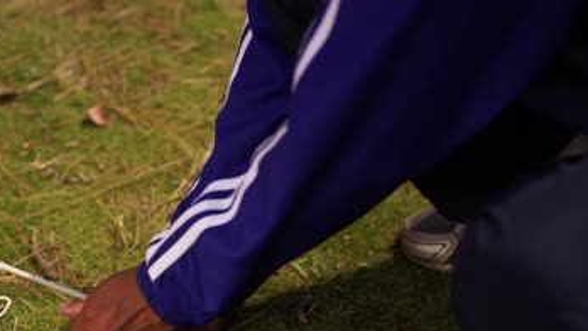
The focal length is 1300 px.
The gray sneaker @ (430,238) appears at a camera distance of 5.2 ft.
